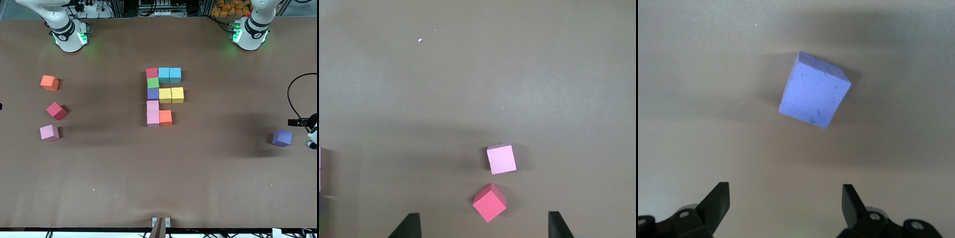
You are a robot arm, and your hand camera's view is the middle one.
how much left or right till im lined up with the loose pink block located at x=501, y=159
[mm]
right: 18
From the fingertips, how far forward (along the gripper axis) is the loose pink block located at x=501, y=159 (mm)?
348
